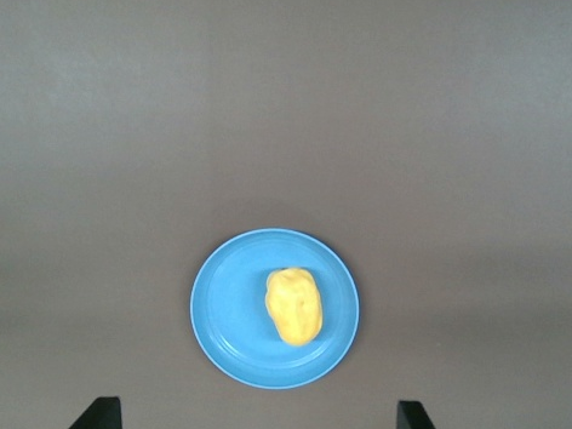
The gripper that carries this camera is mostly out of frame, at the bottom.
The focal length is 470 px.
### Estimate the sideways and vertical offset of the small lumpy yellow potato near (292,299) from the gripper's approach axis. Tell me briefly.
It's 13 mm right and 45 mm down.

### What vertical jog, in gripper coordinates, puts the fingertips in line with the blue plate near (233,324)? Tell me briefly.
It's 88 mm down.

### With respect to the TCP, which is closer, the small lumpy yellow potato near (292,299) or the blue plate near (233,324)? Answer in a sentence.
Comparing distances from the fingertips to the small lumpy yellow potato near (292,299) and to the blue plate near (233,324), the shorter one belongs to the small lumpy yellow potato.

